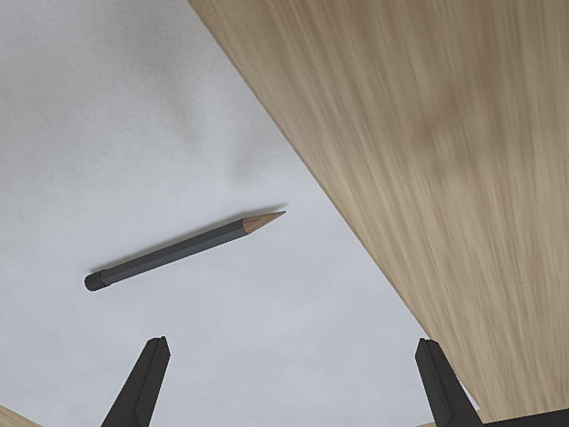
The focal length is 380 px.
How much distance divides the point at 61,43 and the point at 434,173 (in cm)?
17.2

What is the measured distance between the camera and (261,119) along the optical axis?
16.7 cm

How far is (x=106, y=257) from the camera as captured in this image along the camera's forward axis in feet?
0.71

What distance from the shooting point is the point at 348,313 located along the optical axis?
0.780 ft

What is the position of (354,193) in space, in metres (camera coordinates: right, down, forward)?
(0.035, -0.010, 0.190)

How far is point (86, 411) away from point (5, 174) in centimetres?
23.0

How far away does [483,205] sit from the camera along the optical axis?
191 millimetres

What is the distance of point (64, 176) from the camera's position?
187 millimetres

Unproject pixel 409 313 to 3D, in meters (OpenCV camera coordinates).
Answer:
(0.078, 0.063, 0.236)

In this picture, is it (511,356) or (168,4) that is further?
(511,356)

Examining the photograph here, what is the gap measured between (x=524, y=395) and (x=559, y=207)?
6.97 inches

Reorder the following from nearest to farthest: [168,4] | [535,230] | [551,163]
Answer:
1. [168,4]
2. [551,163]
3. [535,230]

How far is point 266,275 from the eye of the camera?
8.70 inches

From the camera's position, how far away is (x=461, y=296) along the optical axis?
0.23 meters

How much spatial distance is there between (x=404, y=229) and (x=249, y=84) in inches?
4.31

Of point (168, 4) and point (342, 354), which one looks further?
point (342, 354)

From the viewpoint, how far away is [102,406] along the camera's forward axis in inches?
12.31
